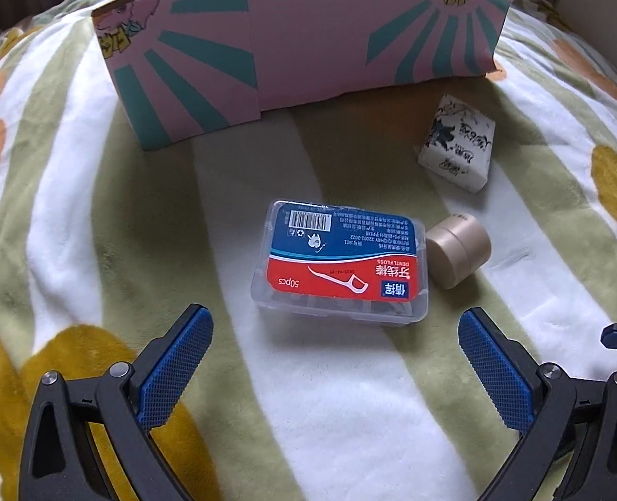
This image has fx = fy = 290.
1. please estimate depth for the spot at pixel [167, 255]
about 14.0cm
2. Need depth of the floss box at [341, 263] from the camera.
about 12.4cm
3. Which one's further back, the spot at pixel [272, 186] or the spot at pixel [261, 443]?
the spot at pixel [272, 186]
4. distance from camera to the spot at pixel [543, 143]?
about 18.0cm
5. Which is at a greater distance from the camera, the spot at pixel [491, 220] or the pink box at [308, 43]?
the spot at pixel [491, 220]
